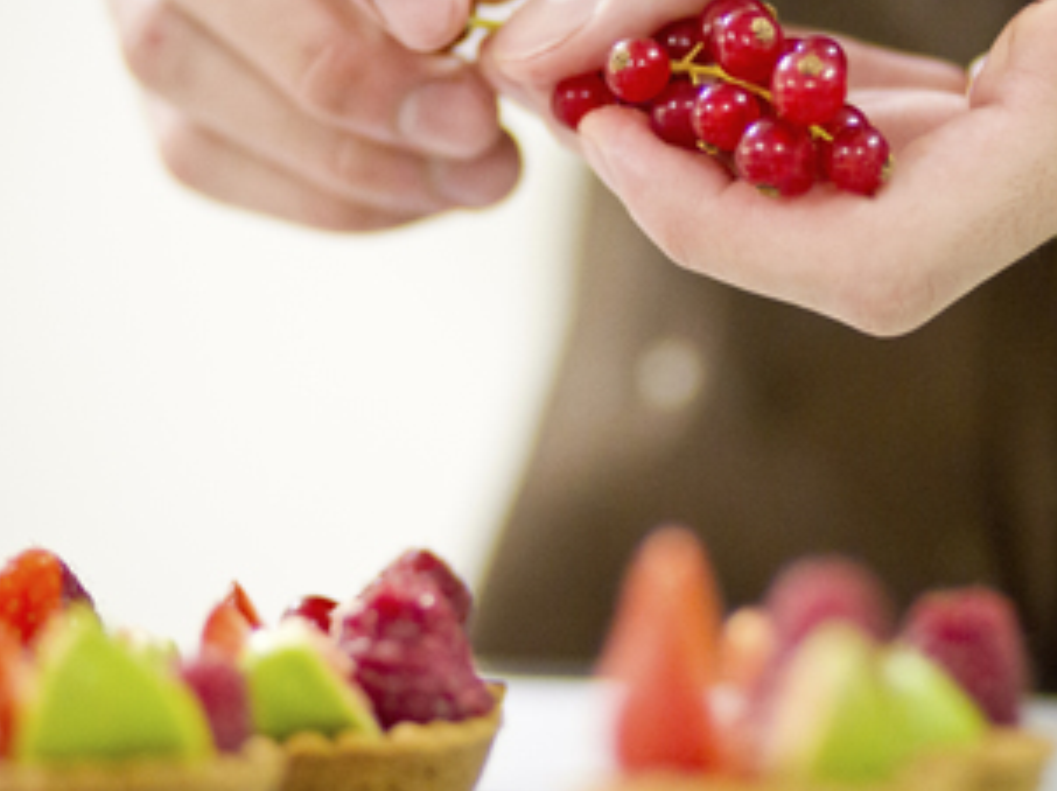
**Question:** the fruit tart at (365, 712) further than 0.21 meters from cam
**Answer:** yep

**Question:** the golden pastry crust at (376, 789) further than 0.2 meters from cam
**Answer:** yep

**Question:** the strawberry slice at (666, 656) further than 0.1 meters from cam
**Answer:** yep

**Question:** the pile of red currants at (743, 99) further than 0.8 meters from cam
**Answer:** nope

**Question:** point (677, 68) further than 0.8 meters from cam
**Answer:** nope

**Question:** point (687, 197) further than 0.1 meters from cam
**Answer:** yep

